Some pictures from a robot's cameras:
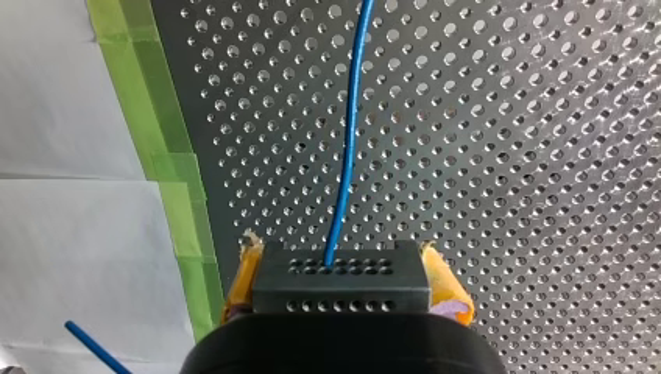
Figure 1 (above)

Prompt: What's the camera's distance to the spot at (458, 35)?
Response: 33.2 cm

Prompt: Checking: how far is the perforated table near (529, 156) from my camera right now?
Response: 37.2 cm

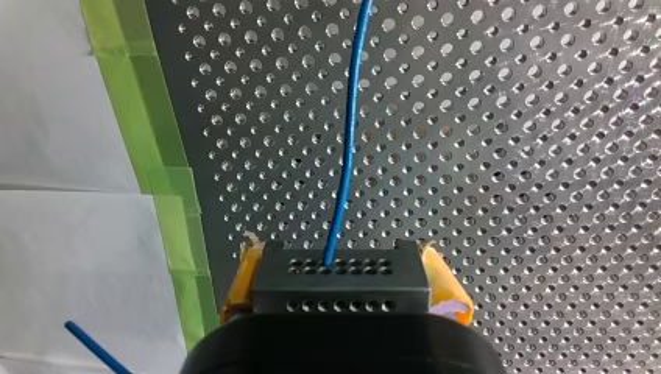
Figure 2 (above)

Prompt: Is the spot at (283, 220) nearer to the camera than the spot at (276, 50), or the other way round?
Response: the spot at (276, 50)

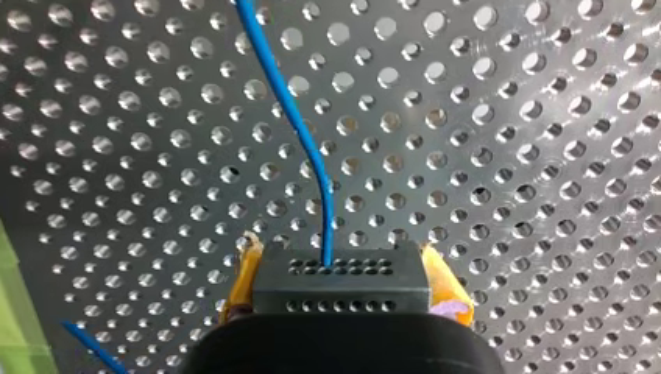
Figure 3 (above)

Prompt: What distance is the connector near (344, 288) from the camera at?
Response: 11.2 cm

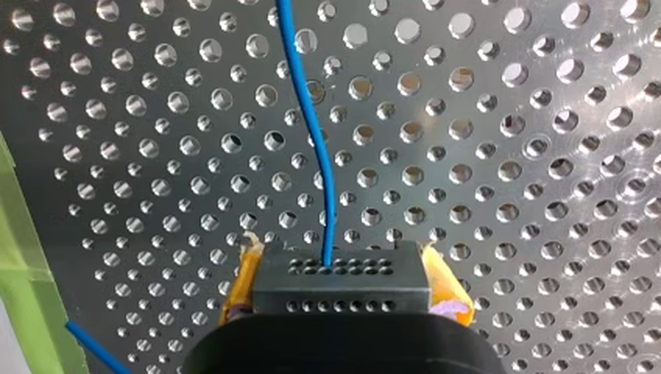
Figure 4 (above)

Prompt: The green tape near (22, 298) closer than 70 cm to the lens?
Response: yes

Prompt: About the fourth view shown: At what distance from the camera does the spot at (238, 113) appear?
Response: 20.5 cm

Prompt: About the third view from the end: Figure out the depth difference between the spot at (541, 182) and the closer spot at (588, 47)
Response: 4.9 cm

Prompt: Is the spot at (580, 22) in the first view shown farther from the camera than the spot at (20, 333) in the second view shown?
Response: no

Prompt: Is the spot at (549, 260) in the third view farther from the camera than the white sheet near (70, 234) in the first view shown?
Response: no

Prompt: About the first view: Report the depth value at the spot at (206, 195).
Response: 42.0 cm

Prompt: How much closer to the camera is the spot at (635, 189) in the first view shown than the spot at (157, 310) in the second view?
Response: 11.4 cm

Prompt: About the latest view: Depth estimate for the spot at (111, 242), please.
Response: 24.6 cm

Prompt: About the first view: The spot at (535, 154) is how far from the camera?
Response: 37.0 cm

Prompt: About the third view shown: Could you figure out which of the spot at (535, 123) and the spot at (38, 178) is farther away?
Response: the spot at (38, 178)

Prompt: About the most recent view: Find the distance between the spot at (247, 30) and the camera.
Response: 18.9 cm

